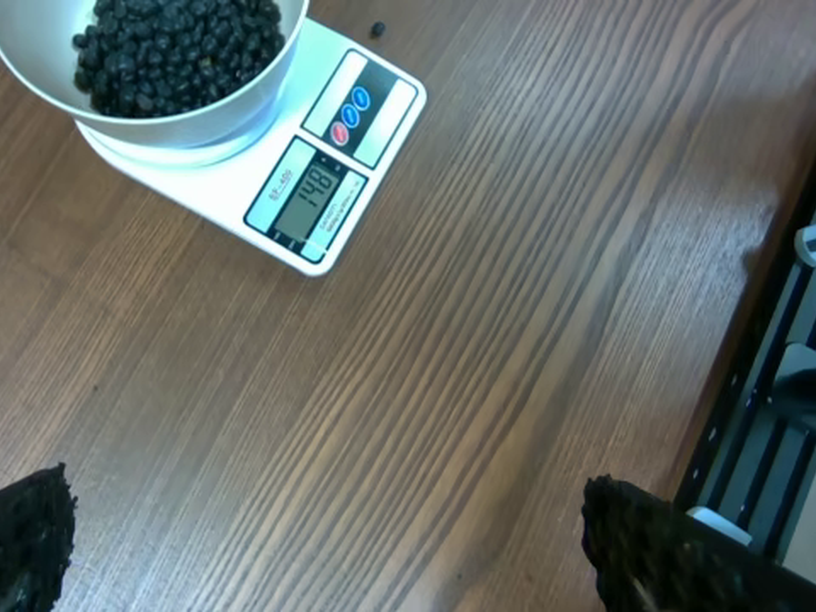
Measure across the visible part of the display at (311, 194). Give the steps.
Real span ≈ 5.0 cm
Edges: (289, 235), (327, 168)
Span in pixels = √((327 − 289)² + (235 − 168)²) = 77 px
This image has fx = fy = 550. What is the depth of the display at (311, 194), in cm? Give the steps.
Distance = focal length × real span / span in pixels = 550 × 5.0 / 77 = 35.7 cm
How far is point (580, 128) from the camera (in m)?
0.387
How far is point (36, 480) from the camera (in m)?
0.086
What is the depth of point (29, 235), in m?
0.355
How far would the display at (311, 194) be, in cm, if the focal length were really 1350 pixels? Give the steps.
Distance = focal length × real span / span in pixels = 1350 × 5.0 / 77 = 87.7 cm
